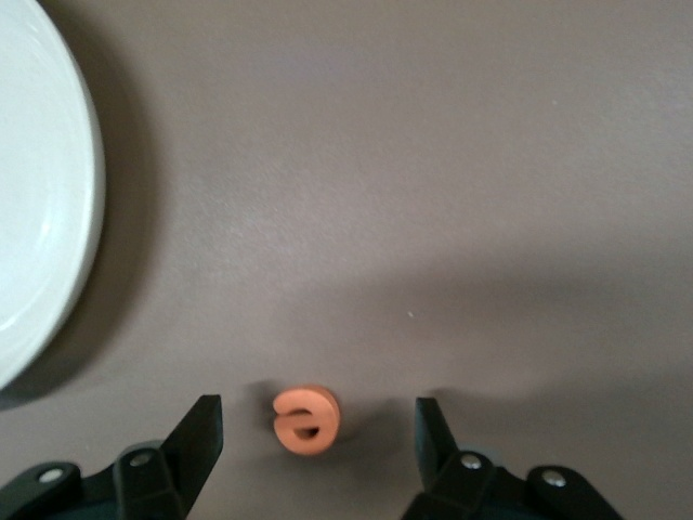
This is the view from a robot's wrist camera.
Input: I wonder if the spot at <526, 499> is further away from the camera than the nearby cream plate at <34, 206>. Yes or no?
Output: no
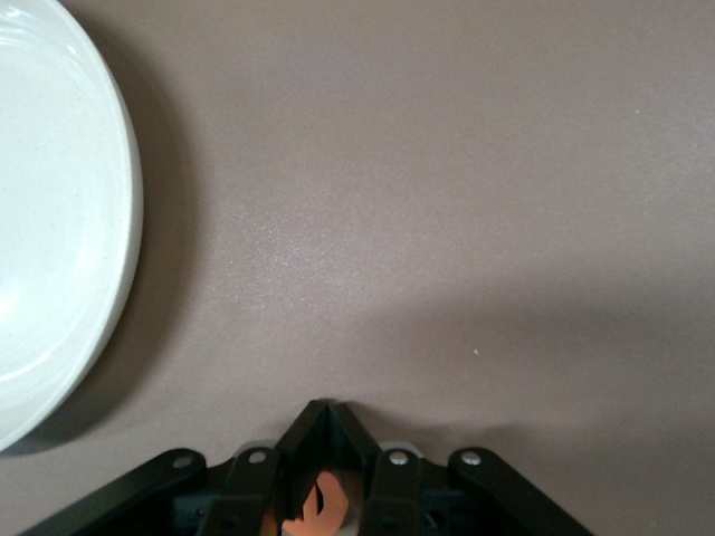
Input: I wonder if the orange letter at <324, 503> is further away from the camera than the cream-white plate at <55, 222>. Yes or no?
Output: no
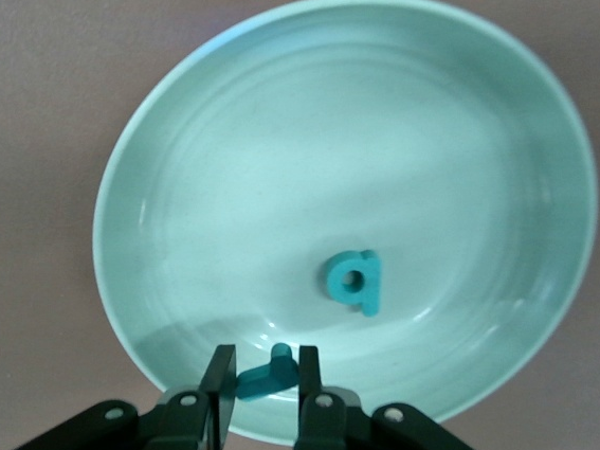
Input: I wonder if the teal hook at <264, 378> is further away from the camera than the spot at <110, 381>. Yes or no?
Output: no
